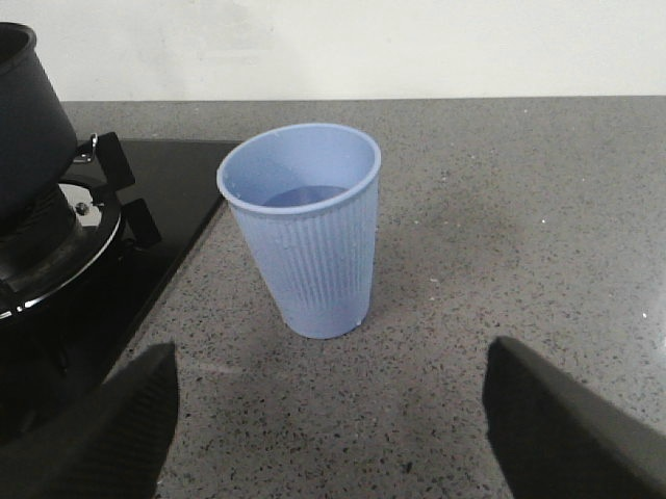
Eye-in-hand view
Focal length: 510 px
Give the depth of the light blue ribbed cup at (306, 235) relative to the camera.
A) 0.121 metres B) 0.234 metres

B)

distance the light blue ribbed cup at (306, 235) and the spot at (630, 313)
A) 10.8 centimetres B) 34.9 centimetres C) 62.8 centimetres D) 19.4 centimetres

D)

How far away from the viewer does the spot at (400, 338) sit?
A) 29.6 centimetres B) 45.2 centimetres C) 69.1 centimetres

A)

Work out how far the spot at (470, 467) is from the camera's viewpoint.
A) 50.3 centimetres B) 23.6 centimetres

B)

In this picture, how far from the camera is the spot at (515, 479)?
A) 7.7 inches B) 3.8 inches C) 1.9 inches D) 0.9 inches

B)

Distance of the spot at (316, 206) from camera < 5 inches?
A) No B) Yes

A)

